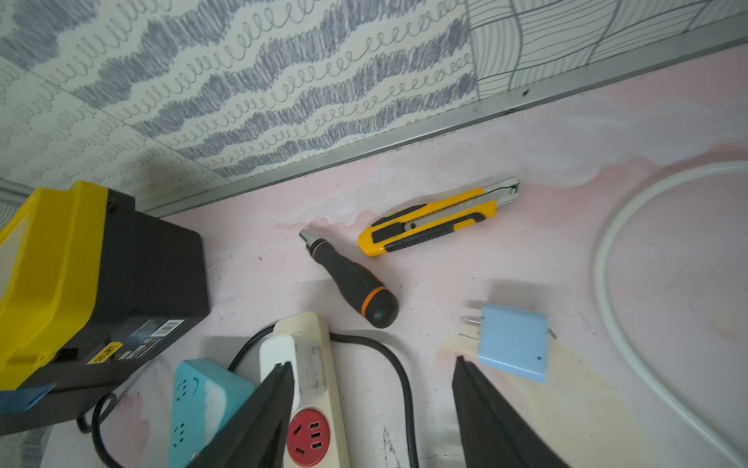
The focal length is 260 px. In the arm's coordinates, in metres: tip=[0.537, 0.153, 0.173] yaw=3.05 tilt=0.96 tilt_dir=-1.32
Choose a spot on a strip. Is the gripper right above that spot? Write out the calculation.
Strip: pixel (334, 406)
Going straight down, the gripper lands at: (450, 365)
Gap right in the image ~ -0.101 m
Gap up in the image ~ -0.032 m
Image right, in the arm's axes = (cos(yaw), sin(yaw)) = (cos(3.05), sin(3.05)) = (-0.996, 0.091)
Image up, in the arm's axes = (-sin(yaw), cos(yaw)) = (-0.091, -0.996)
Move = gap right * image right + gap up * image up = -0.101 * (-0.996, 0.091) + (-0.032) * (-0.091, -0.996) = (0.104, 0.023) m
Goal = tip + move = (0.537, 0.153) + (0.104, 0.023) = (0.641, 0.176) m
Length of the move = sqrt(0.104**2 + 0.023**2) = 0.107 m
Lined up (within 0.02 m)? 0.107 >= 0.02, so no
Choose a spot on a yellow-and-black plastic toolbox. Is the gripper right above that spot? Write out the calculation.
Yellow-and-black plastic toolbox: pixel (60, 263)
Going straight down, the gripper lands at: (450, 365)
Gap right in the image ~ -0.336 m
Gap up in the image ~ 0.081 m
Image right, in the arm's axes = (cos(yaw), sin(yaw)) = (cos(3.05), sin(3.05)) = (-0.996, 0.091)
Image up, in the arm's axes = (-sin(yaw), cos(yaw)) = (-0.091, -0.996)
Move = gap right * image right + gap up * image up = -0.336 * (-0.996, 0.091) + 0.081 * (-0.091, -0.996) = (0.327, -0.111) m
Goal = tip + move = (0.537, 0.153) + (0.327, -0.111) = (0.864, 0.042) m
Length of the move = sqrt(0.327**2 + (-0.111)**2) = 0.345 m
Lined up (within 0.02 m)? 0.345 >= 0.02, so no
